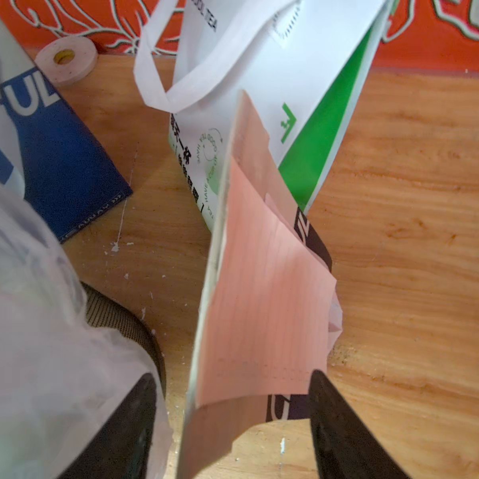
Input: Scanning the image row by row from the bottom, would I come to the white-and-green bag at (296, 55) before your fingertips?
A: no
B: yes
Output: A
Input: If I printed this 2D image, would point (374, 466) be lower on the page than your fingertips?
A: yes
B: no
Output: A
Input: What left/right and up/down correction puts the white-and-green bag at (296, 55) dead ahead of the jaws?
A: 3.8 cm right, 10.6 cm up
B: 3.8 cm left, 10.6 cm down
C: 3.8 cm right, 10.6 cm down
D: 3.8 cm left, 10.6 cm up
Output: A
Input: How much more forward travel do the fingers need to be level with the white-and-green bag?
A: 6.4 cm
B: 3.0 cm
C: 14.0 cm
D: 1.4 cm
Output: C
